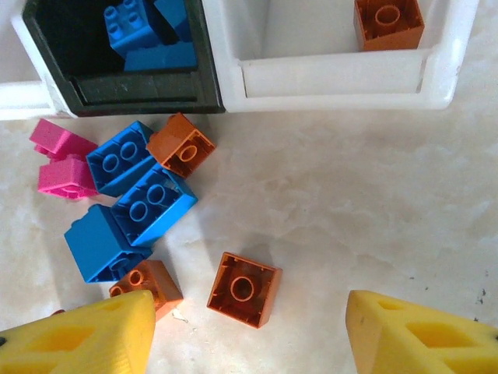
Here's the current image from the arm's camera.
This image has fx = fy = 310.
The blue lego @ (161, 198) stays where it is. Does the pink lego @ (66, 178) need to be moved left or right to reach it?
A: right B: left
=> A
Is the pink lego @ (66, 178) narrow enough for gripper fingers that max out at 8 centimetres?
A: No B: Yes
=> B
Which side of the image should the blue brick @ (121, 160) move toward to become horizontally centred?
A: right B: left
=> A
